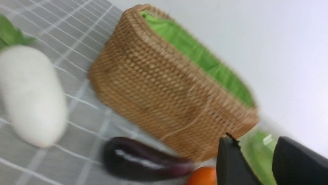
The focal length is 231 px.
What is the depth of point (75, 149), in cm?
27.0
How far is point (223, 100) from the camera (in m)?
0.330
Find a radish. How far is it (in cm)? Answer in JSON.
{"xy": [30, 95], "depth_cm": 22.6}
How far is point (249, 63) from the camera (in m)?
0.793
